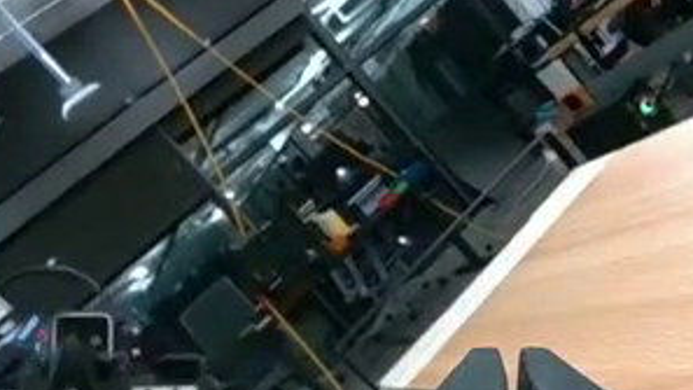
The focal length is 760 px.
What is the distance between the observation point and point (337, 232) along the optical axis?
14.375 ft

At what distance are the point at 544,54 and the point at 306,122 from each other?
1.498m

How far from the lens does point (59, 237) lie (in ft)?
14.312

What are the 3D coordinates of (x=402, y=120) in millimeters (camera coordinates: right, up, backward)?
(356, 449, -4668)

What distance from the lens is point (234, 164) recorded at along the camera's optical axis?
4563mm

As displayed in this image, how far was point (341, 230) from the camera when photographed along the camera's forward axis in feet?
14.410

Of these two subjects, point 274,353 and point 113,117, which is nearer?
point 274,353

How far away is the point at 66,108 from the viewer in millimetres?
4429

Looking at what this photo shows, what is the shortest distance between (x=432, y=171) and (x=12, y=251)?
2.375m

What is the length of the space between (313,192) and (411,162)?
62.9 cm

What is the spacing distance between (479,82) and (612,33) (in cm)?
112.7

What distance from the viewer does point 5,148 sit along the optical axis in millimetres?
4357

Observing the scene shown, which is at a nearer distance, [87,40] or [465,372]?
[465,372]

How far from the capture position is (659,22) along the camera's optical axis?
3557 millimetres

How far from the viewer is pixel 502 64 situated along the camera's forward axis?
4665mm

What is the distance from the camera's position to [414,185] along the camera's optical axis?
182.30 inches

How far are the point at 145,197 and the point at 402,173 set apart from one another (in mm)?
1476

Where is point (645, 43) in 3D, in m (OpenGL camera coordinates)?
(1.465, 0.747, -3.618)

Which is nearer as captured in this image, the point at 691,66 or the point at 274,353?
the point at 691,66

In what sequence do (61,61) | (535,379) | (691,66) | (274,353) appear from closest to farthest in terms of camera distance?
(535,379) < (691,66) < (274,353) < (61,61)

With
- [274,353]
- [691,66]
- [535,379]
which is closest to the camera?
[535,379]

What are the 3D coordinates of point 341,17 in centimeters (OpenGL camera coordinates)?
(-0.7, 106.7, -474.7)

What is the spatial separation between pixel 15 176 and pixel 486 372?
460.5cm
